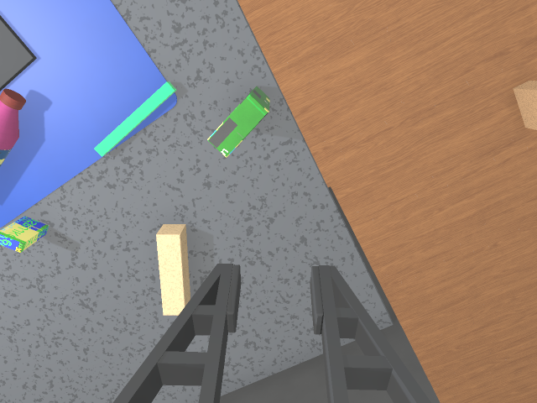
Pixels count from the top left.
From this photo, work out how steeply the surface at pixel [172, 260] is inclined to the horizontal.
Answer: 0 deg
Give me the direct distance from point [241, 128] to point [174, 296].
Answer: 35.6 cm
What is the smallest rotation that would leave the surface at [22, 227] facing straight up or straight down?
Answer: 90 deg
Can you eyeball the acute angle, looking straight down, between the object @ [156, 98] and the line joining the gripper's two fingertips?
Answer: 40 deg
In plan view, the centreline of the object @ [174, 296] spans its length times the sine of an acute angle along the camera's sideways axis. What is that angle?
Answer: 1 deg
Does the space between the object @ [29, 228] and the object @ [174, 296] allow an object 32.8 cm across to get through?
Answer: no
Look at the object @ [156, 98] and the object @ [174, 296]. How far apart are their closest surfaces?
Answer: 14.0 cm
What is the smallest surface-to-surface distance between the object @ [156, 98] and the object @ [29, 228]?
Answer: 16.0 cm
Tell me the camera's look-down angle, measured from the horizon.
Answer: 72 deg
